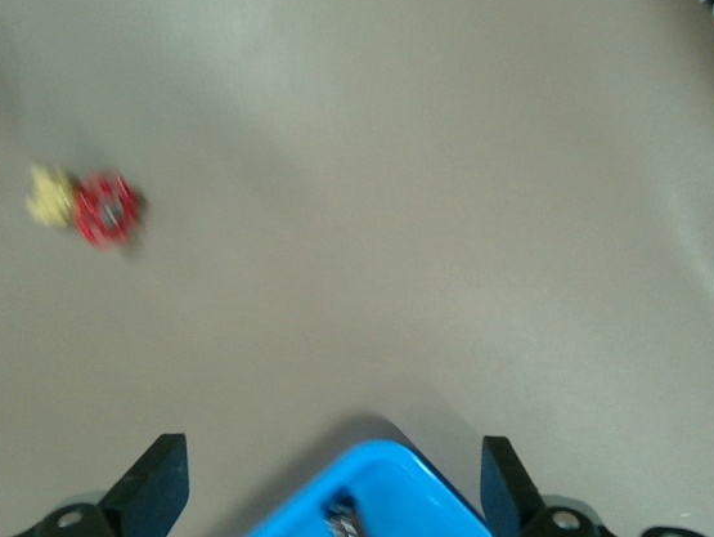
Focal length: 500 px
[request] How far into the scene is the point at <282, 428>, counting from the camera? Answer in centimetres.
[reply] Approximately 41 centimetres.
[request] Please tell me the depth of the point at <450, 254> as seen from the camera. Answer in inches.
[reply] Approximately 15 inches.
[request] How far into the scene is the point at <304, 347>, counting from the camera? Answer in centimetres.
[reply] Approximately 40 centimetres.
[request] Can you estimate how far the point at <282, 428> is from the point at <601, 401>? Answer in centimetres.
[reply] Approximately 27 centimetres.
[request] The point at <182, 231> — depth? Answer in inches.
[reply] Approximately 15 inches.
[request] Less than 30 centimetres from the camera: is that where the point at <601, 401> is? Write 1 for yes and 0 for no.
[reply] 0
